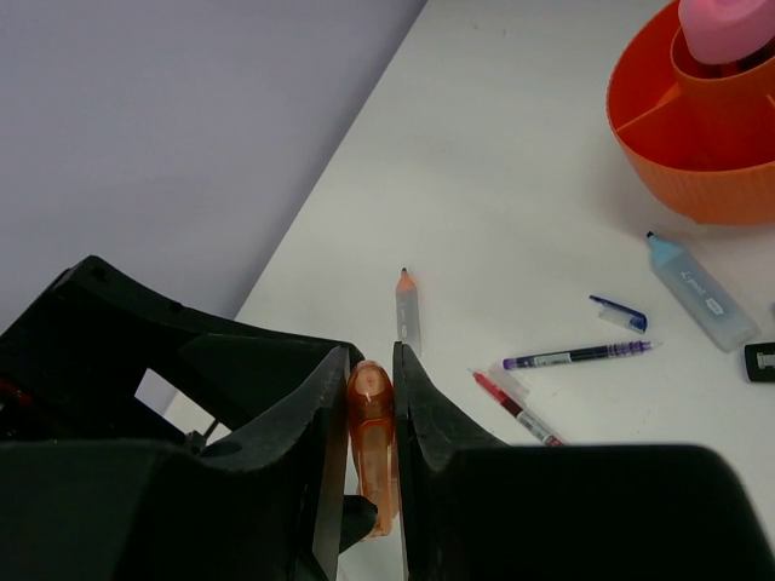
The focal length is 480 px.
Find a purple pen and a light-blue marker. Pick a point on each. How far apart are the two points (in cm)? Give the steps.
Purple pen: at (636, 347), depth ≈ 34.2 cm
Light-blue marker: at (709, 303), depth ≈ 31.5 cm
Offset across the image ≈ 4.8 cm
Depth offset = 34.2 − 31.5 = 2.7 cm
Straight-line distance = √(offset across the image² + depth offset²) = √(4.8² + 2.7²) = 5.5 cm
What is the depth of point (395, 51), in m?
0.702
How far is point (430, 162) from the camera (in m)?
0.557
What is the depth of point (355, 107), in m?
0.711
